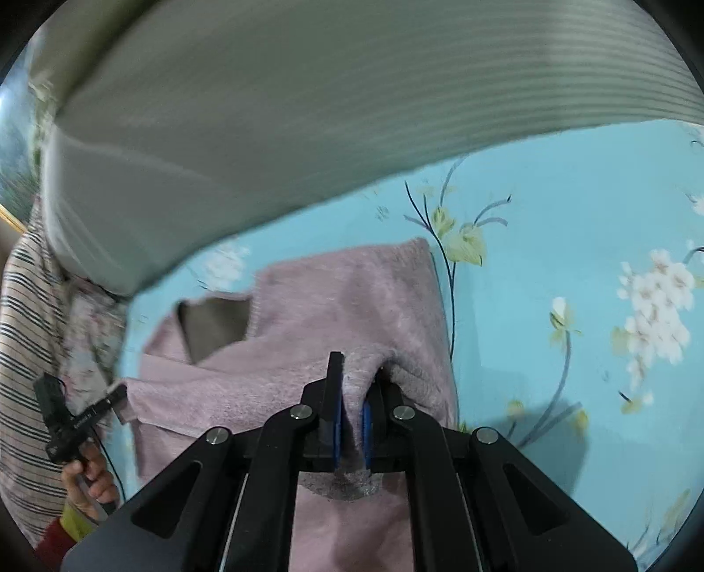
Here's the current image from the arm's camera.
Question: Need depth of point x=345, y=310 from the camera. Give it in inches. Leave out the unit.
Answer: 6.8

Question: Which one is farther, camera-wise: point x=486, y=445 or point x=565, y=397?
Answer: point x=565, y=397

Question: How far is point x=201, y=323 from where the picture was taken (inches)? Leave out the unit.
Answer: 10.5

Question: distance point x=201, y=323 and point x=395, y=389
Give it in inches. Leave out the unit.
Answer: 9.7

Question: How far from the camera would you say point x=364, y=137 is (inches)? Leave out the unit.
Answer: 6.8

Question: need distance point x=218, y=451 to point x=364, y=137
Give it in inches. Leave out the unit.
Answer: 7.8

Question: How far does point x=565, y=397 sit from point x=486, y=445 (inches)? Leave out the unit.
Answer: 2.9

